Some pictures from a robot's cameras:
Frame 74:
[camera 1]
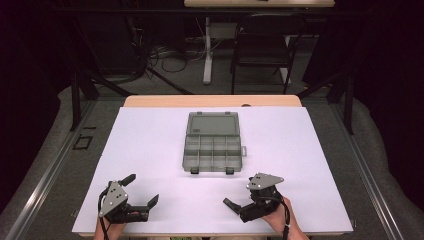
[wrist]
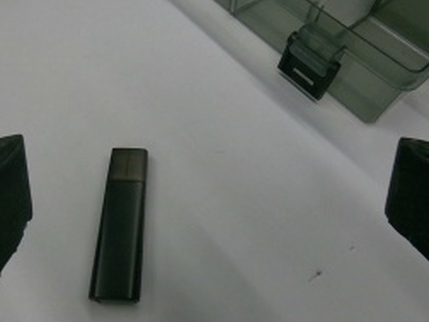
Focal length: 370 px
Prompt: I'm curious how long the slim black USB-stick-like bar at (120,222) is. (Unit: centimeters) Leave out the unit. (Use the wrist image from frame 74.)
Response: 6.0

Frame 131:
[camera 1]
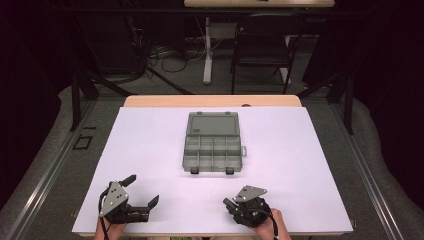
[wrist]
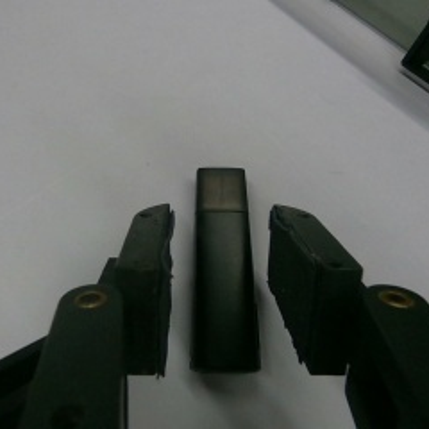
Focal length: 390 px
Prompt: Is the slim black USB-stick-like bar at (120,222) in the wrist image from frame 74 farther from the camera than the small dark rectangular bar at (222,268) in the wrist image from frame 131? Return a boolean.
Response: true

